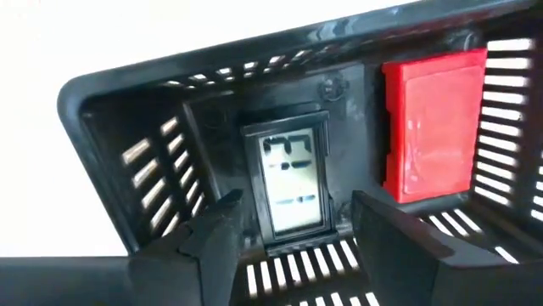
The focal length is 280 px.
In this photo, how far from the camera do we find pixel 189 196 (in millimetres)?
106

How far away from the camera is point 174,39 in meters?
0.106

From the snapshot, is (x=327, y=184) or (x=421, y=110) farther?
(x=327, y=184)

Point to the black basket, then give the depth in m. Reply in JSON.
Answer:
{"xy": [127, 153], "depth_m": 0.073}

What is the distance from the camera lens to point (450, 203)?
142 mm

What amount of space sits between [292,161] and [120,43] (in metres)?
0.081

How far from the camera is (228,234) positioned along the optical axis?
81 mm

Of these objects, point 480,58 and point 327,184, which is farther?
point 327,184

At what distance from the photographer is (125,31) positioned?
0.335 feet

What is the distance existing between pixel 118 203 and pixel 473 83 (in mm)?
128

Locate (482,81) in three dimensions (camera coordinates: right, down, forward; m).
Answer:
(0.081, -0.029, 0.105)

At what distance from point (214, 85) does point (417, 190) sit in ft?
0.325

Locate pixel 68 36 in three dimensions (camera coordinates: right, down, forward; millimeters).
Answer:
(-75, -44, 100)

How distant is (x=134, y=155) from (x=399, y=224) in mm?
75

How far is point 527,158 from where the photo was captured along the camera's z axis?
0.112 m

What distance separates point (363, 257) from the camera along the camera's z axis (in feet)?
0.309

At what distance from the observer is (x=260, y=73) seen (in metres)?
0.100

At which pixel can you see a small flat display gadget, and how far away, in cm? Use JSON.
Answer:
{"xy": [292, 184], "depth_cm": 12.0}

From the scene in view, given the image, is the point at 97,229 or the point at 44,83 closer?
the point at 44,83

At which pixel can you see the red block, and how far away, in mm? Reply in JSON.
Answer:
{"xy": [428, 127], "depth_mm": 113}
